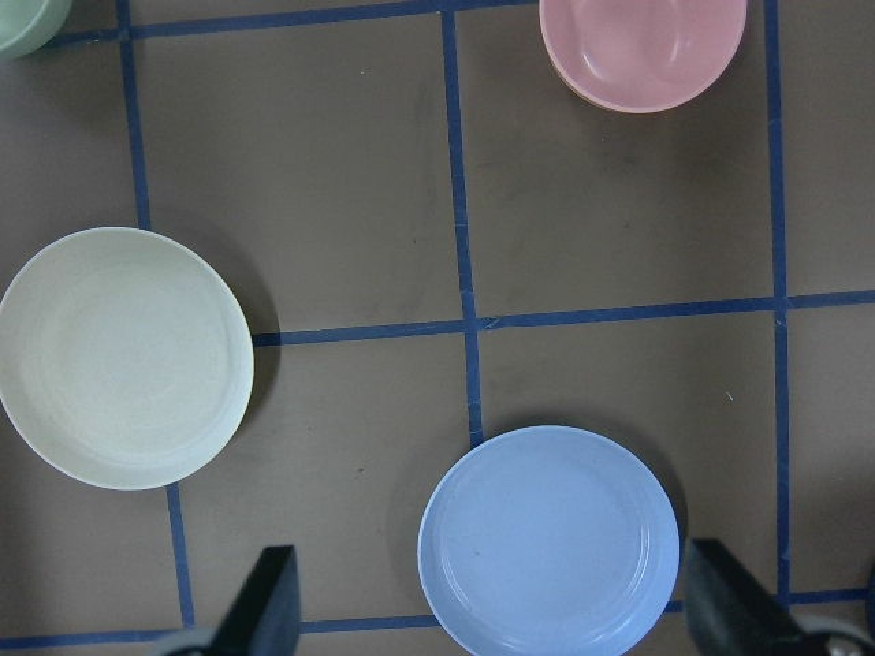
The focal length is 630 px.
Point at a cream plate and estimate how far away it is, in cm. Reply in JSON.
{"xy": [125, 356], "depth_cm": 49.9}
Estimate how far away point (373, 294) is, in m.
0.494
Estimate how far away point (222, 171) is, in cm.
48.8
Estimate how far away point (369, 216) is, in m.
0.489
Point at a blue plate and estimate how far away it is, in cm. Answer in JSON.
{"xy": [550, 539], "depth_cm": 51.0}
